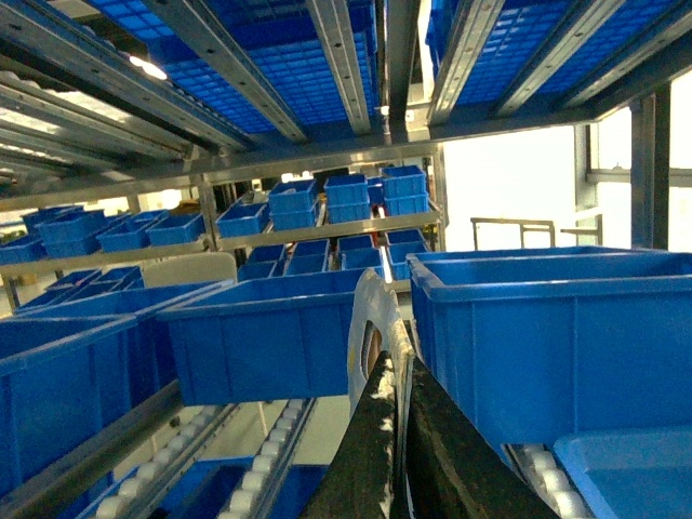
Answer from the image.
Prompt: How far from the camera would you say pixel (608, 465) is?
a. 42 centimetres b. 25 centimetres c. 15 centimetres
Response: a

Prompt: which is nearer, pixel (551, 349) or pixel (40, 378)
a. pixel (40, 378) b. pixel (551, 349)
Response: b

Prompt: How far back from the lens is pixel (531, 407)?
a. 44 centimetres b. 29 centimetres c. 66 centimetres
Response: a

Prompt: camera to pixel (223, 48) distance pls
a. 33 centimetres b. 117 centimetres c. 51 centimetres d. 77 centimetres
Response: c

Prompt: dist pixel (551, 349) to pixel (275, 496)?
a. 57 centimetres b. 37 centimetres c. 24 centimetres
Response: b

